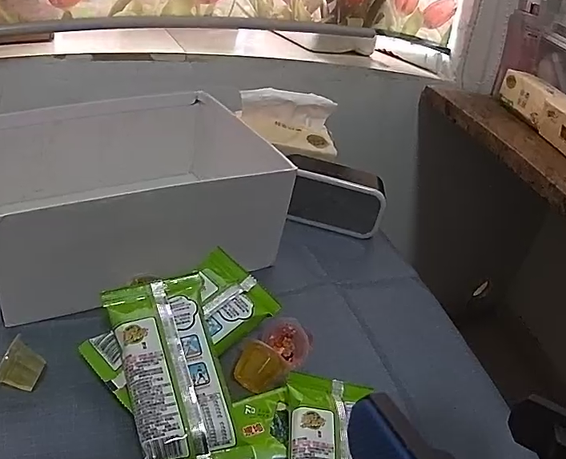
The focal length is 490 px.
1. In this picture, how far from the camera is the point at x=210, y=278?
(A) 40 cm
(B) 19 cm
A
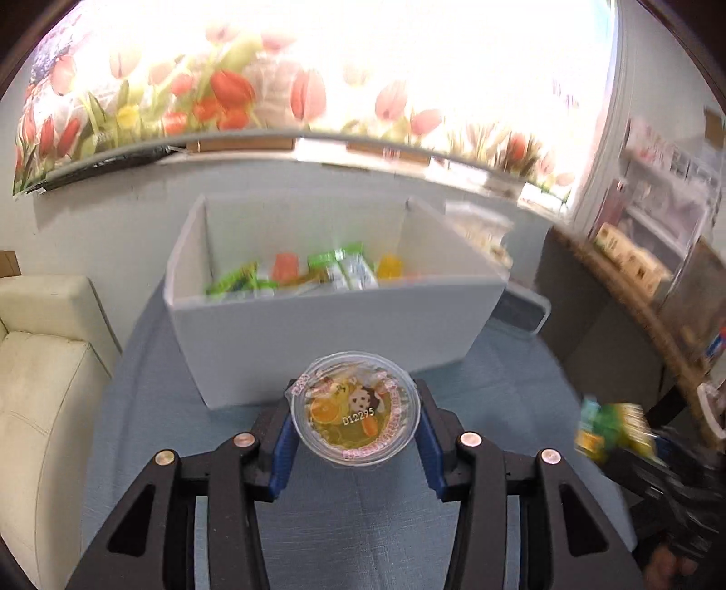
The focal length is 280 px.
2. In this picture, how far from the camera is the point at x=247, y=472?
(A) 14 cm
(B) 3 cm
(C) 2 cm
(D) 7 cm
D
